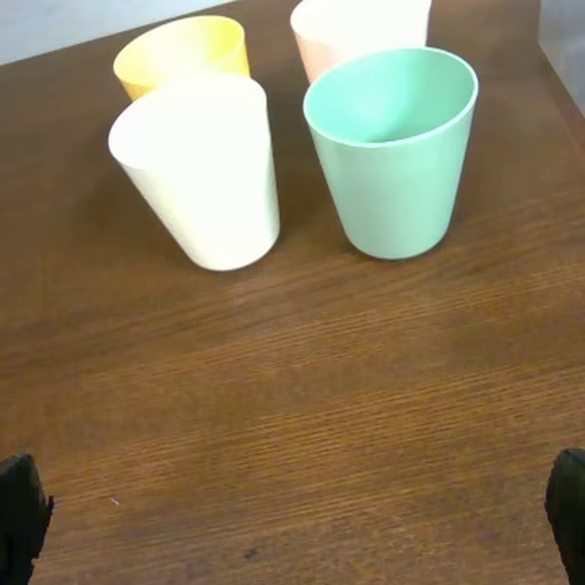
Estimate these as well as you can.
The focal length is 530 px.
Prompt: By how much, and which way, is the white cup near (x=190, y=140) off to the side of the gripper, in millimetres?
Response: Left 60 millimeters

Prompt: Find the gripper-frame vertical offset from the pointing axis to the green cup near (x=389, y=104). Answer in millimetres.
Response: Up 40 millimeters

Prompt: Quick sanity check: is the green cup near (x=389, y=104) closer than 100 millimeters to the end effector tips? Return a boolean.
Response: False

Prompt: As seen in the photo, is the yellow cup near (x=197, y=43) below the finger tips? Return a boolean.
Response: False

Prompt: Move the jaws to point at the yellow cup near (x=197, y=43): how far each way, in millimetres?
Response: Left 65 millimeters / up 69 millimeters

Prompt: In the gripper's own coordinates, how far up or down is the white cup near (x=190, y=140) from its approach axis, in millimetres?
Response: Up 22 millimeters

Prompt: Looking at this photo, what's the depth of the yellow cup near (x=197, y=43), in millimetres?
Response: 326 millimeters

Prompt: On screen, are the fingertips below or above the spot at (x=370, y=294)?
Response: Below

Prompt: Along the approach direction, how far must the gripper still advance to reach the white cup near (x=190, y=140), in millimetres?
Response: 218 millimeters

